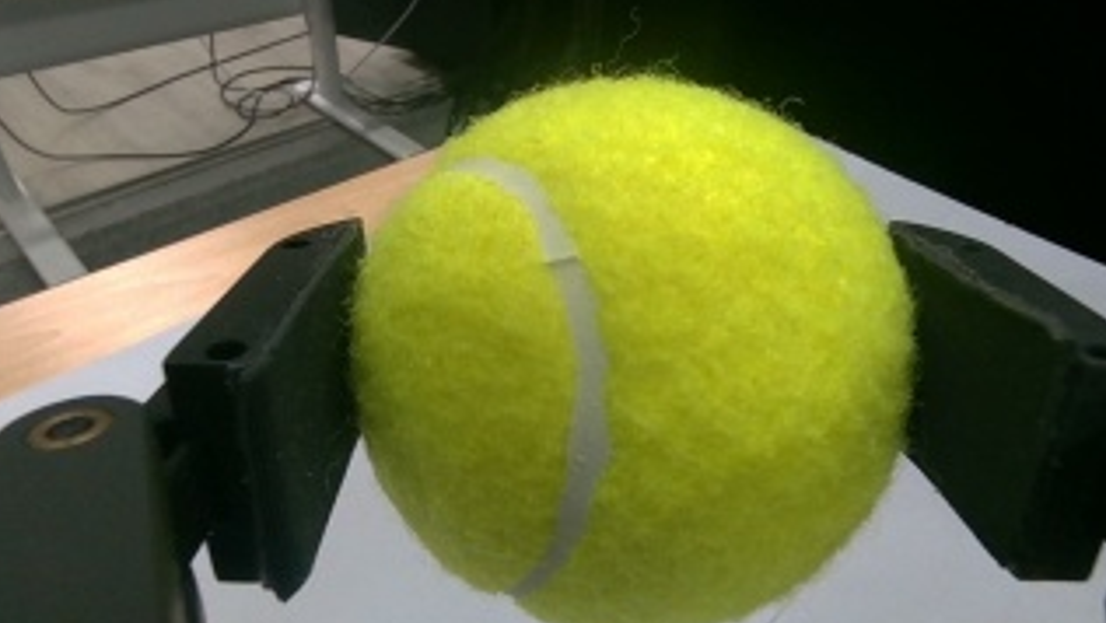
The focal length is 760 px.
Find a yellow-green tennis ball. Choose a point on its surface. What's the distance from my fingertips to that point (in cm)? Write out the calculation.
Where the fingertips would meet: at (607, 307), depth ≈ 10.8 cm
Yellow-green tennis ball: at (631, 348), depth ≈ 8.1 cm
Forward = object depth - fingertip depth = 8.1 - 10.8 = -2.7 cm
Right of the fingertips ≈ 0.1 cm
Down from the fingertips ≈ 0.6 cm
Total distance = √(forward² + right² + down²) = √((-2.7)² + 0.1² + 0.6²) = 2.8 cm
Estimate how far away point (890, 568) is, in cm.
30.9
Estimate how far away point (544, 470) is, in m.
0.085
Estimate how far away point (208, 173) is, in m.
1.850
